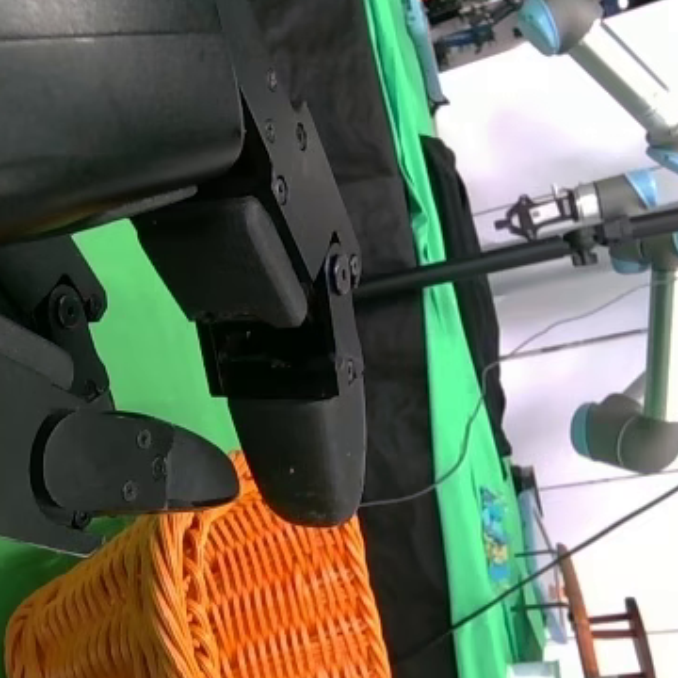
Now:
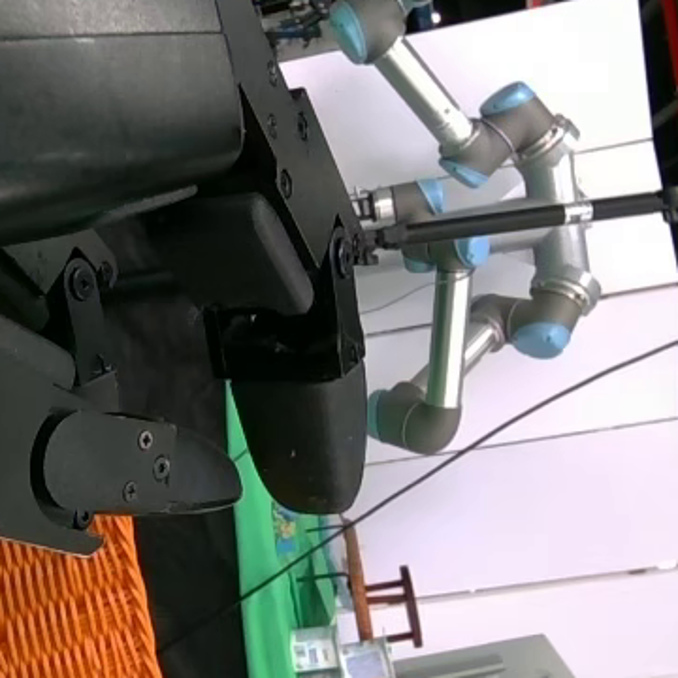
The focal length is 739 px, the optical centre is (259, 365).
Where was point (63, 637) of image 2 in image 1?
[295, 666]
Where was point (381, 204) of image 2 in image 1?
[584, 201]
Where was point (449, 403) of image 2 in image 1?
[672, 417]
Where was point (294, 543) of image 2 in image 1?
[506, 569]
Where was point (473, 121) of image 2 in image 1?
out of view
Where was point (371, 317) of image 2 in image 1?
[581, 323]
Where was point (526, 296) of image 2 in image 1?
out of view
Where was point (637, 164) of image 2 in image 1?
out of view
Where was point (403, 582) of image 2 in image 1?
[631, 616]
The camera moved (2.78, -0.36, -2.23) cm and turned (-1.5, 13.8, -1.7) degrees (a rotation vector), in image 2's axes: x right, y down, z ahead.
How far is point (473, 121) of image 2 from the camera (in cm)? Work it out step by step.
In image 1: out of view, so can't triangulate
Estimated depth ≈ 166.0 cm
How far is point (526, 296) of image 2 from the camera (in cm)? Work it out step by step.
In image 1: out of view, so can't triangulate
Estimated depth ≈ 178.0 cm
